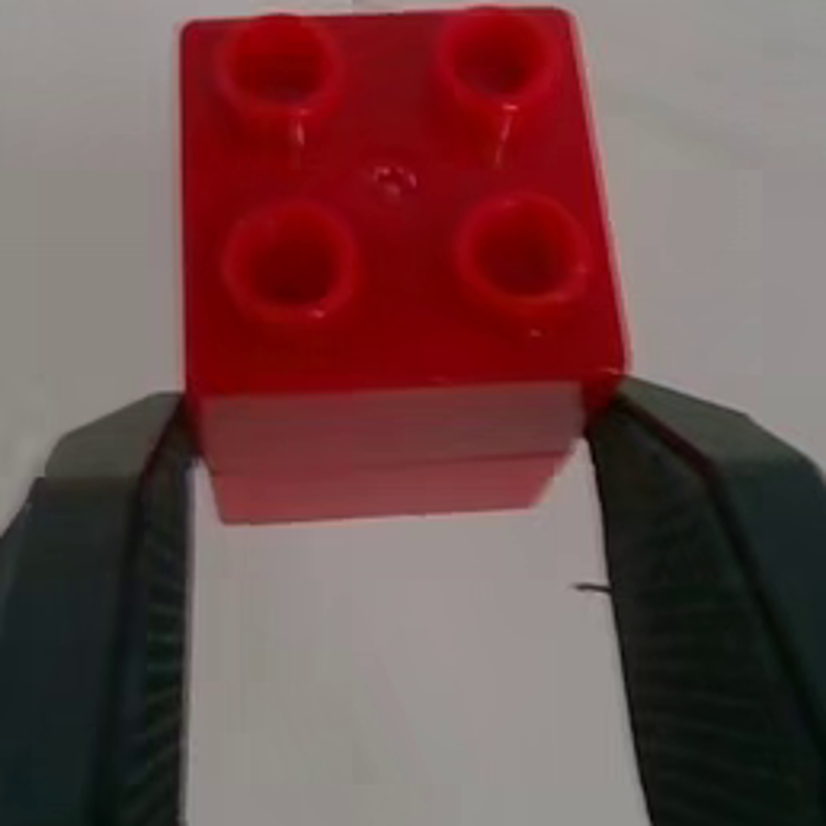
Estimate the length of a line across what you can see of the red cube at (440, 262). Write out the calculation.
Real size ≈ 3.1 cm
Edges: (182, 273), (614, 255)
Apparent size = sqrt((614 - 182)^2 + (273 - 255)^2) = 432 px
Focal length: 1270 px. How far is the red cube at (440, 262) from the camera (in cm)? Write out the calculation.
Distance from the camera = focal length * real size / apparent size = 1270 * 3.1 / 432 = 9.1 cm
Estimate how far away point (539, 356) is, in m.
0.089
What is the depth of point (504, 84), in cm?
9.7
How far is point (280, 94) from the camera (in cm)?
9.5
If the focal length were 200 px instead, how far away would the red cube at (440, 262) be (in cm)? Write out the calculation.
Distance from the camera = focal length * real size / apparent size = 200 * 3.1 / 432 = 1.4 cm
